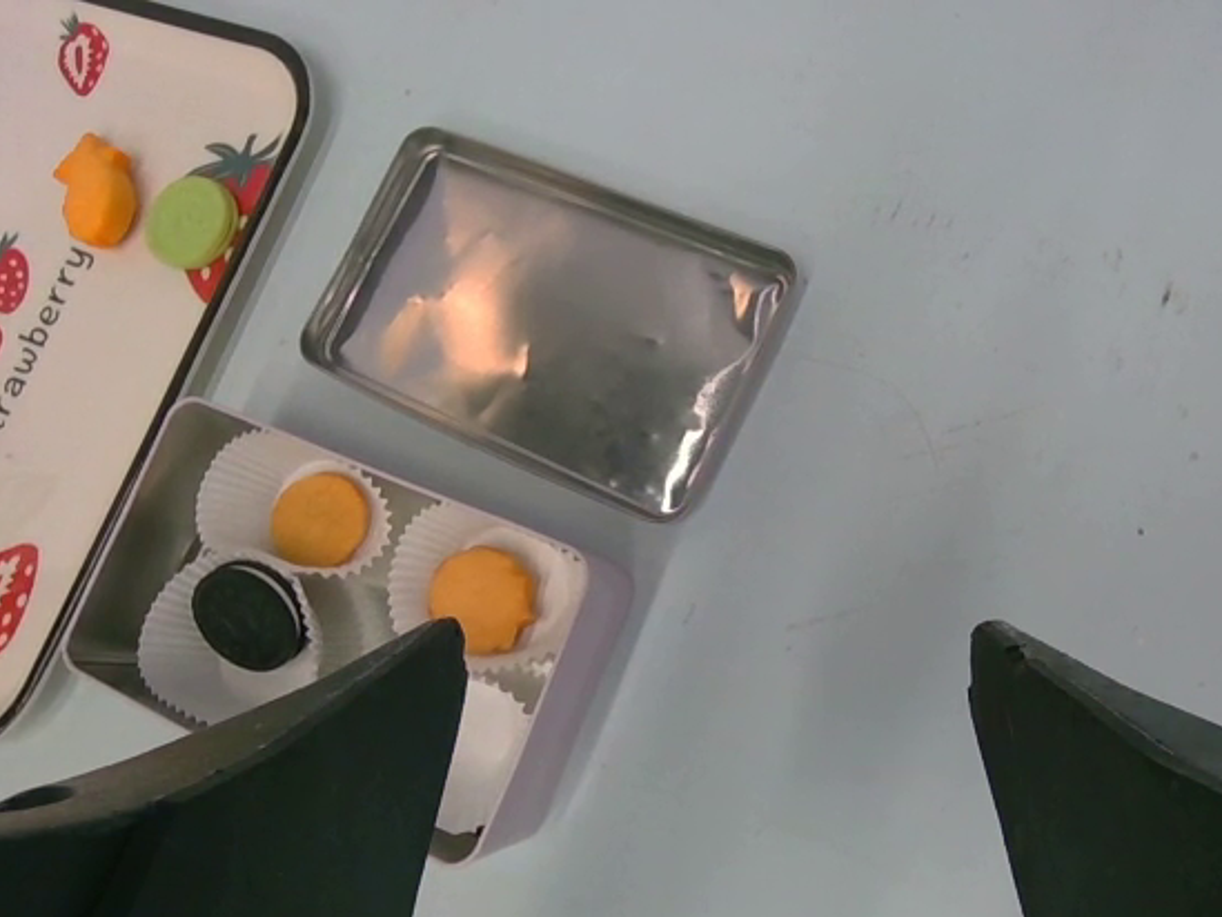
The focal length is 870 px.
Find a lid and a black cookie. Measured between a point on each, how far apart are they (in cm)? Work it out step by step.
Lid: at (588, 332), depth ≈ 35.9 cm
Black cookie: at (243, 602), depth ≈ 33.9 cm
Difference in the image plane ≈ 17.2 cm
Depth difference = 35.9 - 33.9 = 2.0 cm
Distance = √(difference in the image plane² + depth difference²) = √(17.2² + 2.0²) = 17.3 cm
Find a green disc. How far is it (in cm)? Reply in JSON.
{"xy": [192, 221], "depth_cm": 39.7}
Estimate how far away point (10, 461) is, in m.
0.404
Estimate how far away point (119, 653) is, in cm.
34.0
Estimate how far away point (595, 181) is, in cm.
37.0
